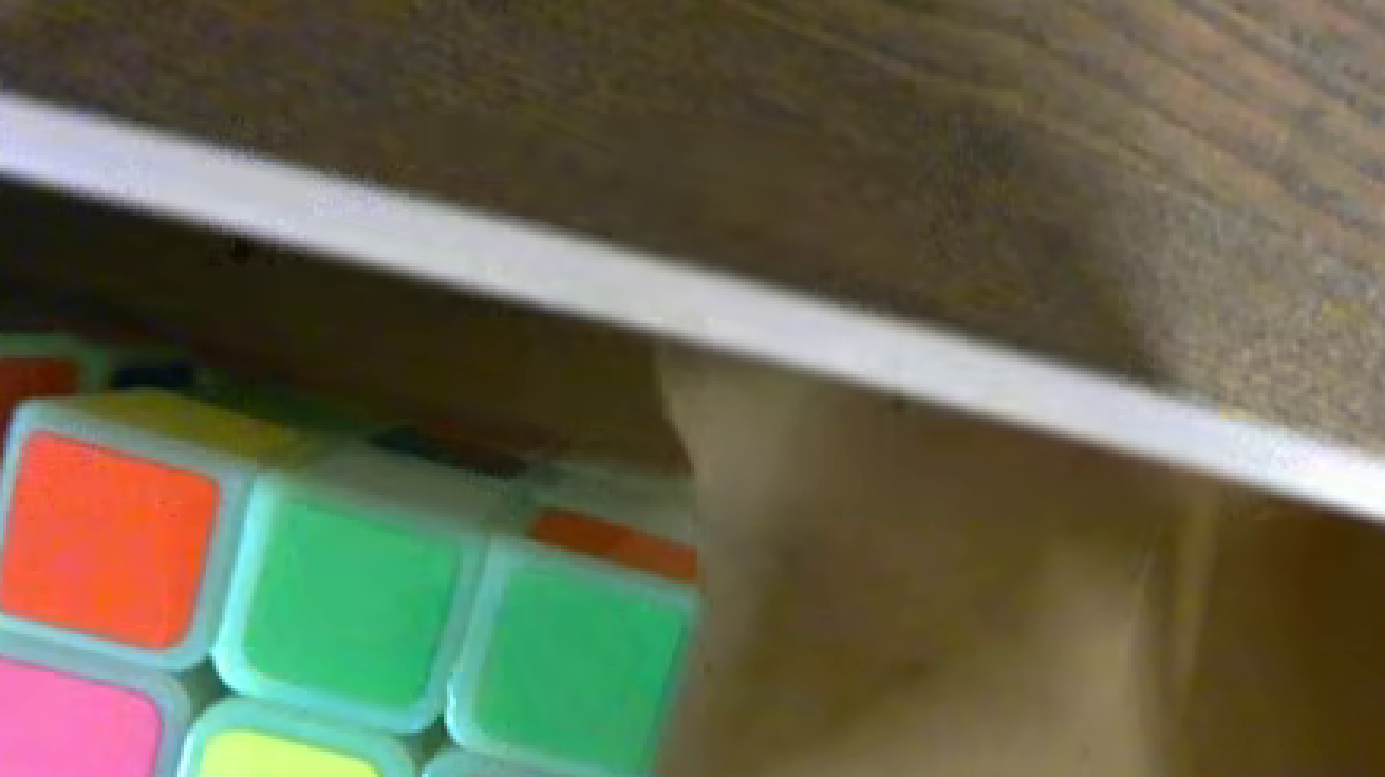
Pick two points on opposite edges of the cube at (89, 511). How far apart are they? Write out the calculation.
Real size ≈ 2.2 cm
Endpoints: (2, 489), (232, 549)
Size in pixels = √((232 − 2)² + (549 − 489)²) = 238 px
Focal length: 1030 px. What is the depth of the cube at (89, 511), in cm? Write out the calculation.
Depth = focal length × real size / size in pixels = 1030 × 2.2 / 238 = 9.5 cm
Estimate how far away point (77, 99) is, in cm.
13.0
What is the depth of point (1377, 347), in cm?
14.8
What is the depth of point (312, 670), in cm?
9.9
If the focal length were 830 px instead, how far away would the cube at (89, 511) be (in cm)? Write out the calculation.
Depth = focal length × real size / size in pixels = 830 × 2.2 / 238 = 7.7 cm
